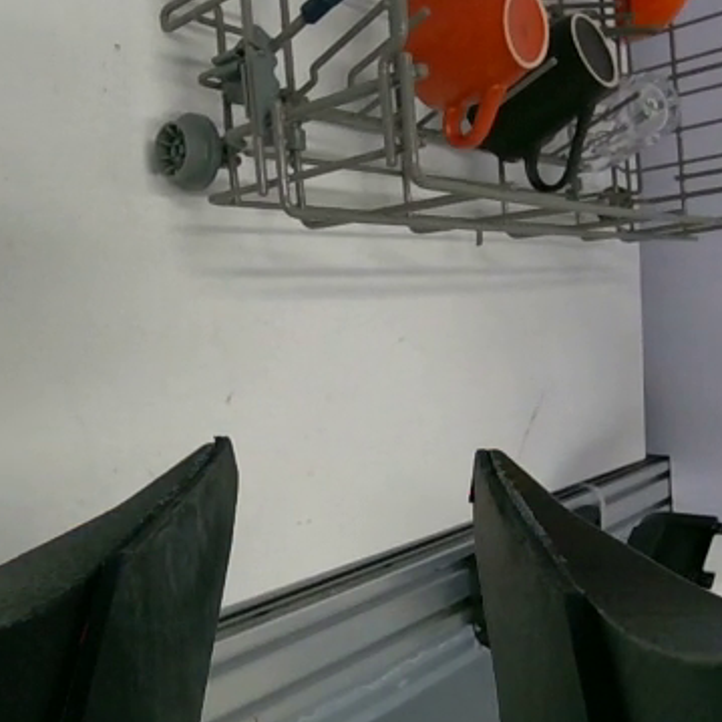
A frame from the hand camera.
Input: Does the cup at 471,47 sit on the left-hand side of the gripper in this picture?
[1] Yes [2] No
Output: 2
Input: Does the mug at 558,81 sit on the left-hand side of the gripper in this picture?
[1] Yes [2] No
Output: 2
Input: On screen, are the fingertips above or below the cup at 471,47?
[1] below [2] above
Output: 1
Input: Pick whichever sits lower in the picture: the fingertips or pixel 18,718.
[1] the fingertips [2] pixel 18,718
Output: 2
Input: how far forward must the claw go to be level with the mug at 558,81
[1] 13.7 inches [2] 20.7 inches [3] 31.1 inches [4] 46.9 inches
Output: 1
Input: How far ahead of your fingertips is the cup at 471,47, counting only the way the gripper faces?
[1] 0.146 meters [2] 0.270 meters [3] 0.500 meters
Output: 2
